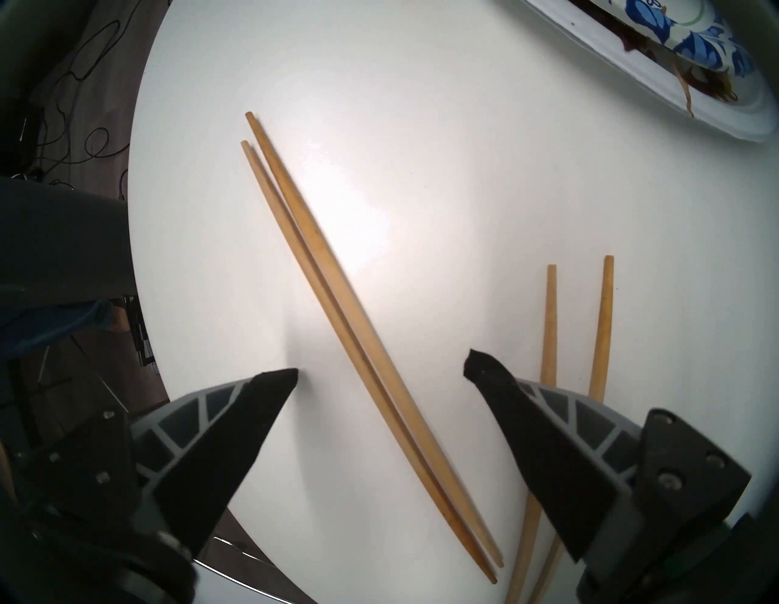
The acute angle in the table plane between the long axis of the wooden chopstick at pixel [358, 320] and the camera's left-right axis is 61 degrees.
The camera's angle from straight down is 7 degrees.
